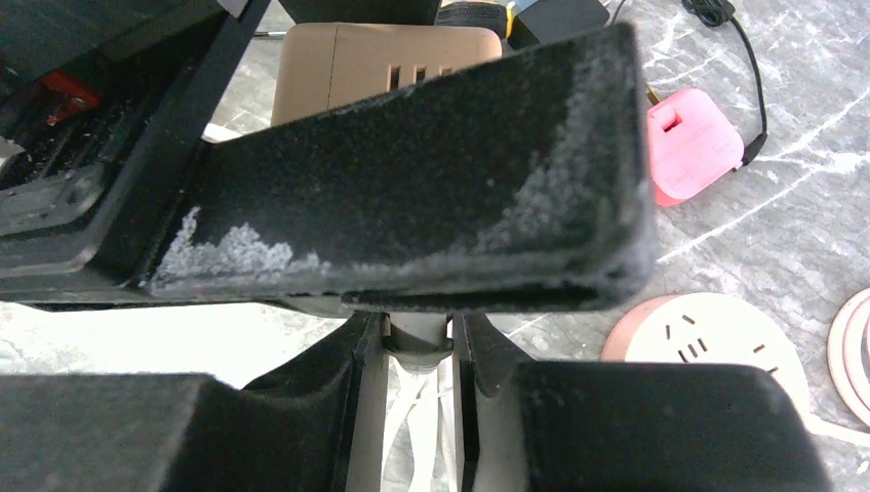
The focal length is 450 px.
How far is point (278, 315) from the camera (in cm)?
24.3
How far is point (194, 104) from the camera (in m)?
0.062
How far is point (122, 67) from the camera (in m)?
0.075
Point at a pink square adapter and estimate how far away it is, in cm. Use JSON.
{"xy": [693, 137], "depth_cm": 26.4}
